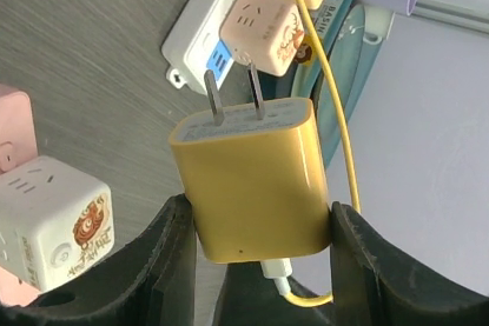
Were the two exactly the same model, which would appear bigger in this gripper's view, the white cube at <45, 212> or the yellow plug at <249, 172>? The yellow plug.
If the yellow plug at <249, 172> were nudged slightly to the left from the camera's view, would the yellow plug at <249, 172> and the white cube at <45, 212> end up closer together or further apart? Closer together.
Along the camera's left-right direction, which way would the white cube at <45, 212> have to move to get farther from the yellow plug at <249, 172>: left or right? Left.
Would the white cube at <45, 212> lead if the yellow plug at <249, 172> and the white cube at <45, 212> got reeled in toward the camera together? No.
